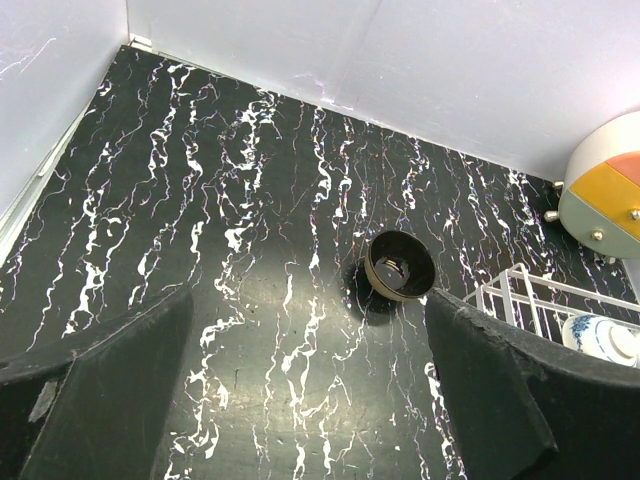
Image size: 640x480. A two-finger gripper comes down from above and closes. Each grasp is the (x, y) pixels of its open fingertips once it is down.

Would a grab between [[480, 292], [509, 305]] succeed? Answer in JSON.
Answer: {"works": true}

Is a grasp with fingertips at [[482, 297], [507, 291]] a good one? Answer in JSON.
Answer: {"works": true}

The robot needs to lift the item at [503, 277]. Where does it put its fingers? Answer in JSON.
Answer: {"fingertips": [[485, 292], [507, 314]]}

